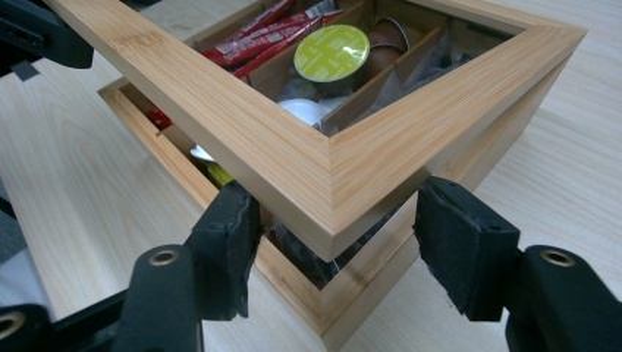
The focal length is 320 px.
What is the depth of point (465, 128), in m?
0.094
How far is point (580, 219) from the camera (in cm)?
21.1
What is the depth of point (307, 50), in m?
0.228
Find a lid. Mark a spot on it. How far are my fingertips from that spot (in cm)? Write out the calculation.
Where the fingertips would meet: pixel (335, 194), depth ≈ 11.2 cm
Lid: pixel (333, 50), depth ≈ 22.1 cm
Ahead = object depth - fingertip depth = 22.1 - 11.2 = 10.9 cm
Right of the fingertips ≈ 0.7 cm
Down from the fingertips ≈ -9.3 cm
Distance = √(ahead² + right² + down²) = √(10.9² + 0.7² + (-9.3)²) = 14.3 cm
